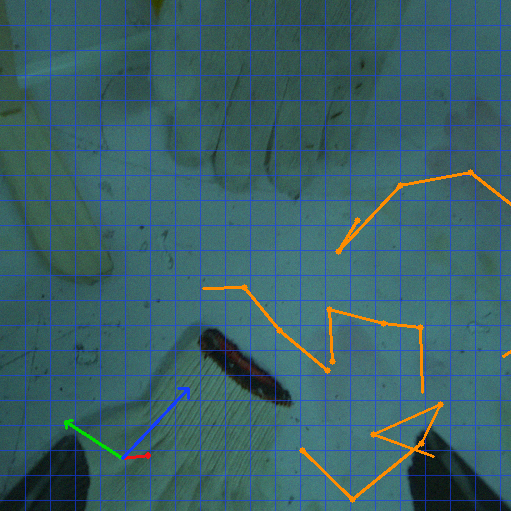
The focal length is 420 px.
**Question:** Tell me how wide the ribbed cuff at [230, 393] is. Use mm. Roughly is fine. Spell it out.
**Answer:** Sixty-six millimetres

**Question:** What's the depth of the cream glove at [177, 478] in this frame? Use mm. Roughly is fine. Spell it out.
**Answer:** Two hundred nine millimetres

